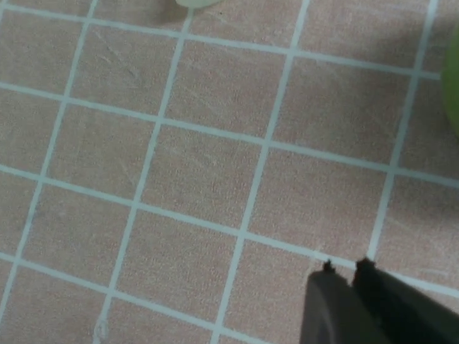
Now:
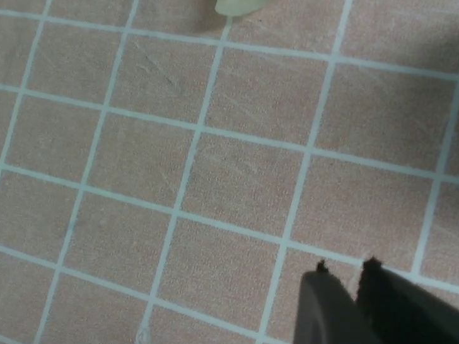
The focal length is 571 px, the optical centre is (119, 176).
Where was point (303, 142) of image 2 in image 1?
[261, 134]
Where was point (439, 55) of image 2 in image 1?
[393, 50]
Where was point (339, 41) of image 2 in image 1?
[297, 35]
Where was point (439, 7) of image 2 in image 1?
[394, 3]
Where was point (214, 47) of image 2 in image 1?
[175, 39]
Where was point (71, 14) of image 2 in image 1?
[32, 3]
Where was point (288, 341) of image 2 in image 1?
[244, 332]
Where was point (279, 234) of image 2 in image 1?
[237, 225]
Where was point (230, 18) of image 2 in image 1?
[191, 10]
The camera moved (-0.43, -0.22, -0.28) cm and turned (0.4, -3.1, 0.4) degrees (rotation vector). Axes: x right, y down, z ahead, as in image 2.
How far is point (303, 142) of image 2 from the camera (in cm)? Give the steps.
In image 1: (261, 134)
Lens distortion: small
Corrected for the turn = (261, 134) rotated by (-0.4, 3.1, -0.4) degrees = (294, 136)
Parallax in x = 294 − 303 = -9 px, too small to triangulate
Depth ≈ 25.3 cm
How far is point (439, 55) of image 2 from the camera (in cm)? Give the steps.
In image 1: (393, 50)
Lens distortion: small
Corrected for the turn = (393, 50) rotated by (-0.4, 3.1, -0.4) degrees = (431, 49)
Parallax in x = 431 − 439 = -8 px, too small to triangulate
Depth ≈ 23.9 cm
